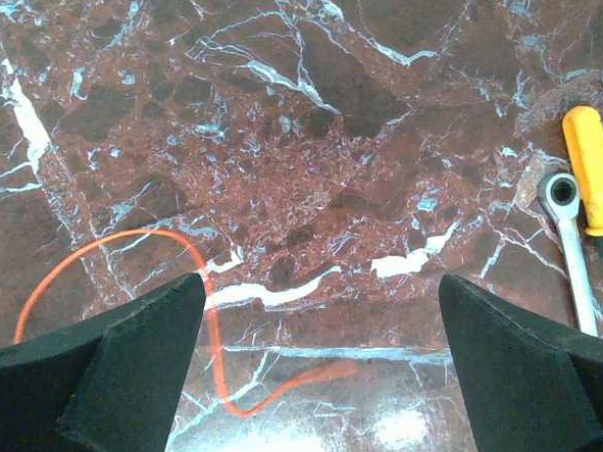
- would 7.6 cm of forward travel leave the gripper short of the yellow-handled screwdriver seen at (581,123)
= Yes
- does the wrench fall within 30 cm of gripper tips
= Yes
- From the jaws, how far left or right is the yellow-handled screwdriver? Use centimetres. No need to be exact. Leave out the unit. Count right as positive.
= +15
